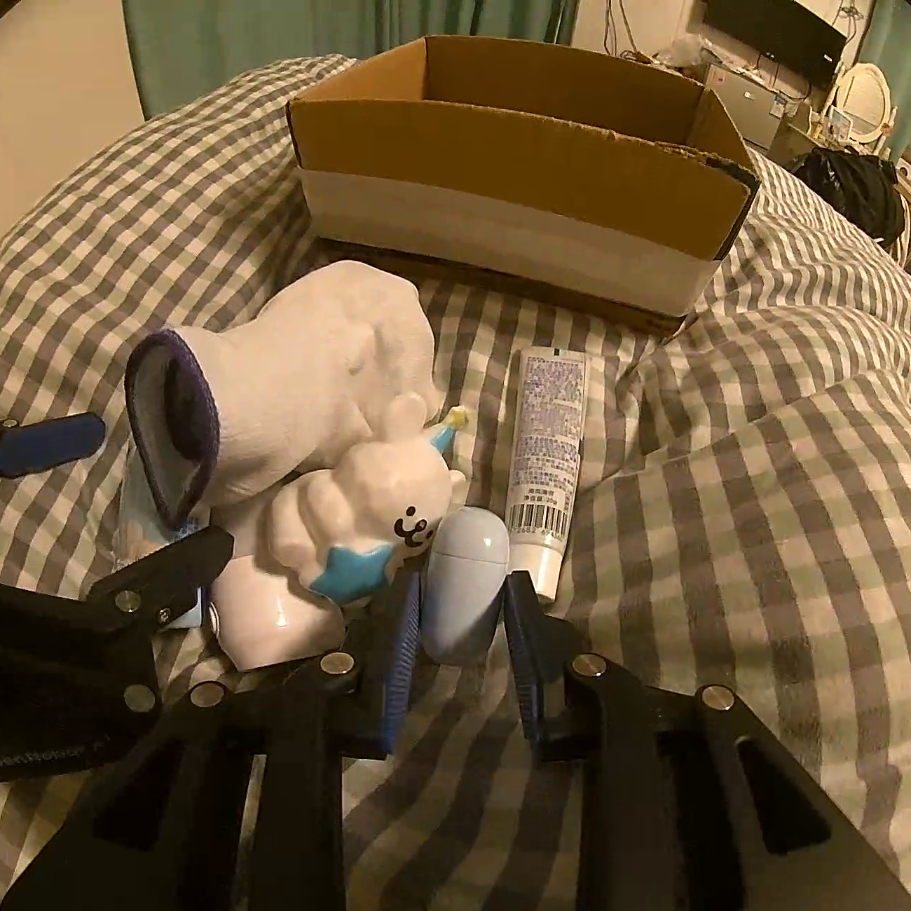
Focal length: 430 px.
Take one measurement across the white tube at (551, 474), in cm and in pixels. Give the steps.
Real size: about 2.6 cm
Opposite edges: (510, 471), (578, 477)
Size in the image = sqrt((578 - 510)^2 + (477 - 471)^2) = 68 px
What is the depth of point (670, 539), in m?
0.116
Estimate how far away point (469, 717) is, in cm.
10.8
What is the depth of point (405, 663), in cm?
8.3
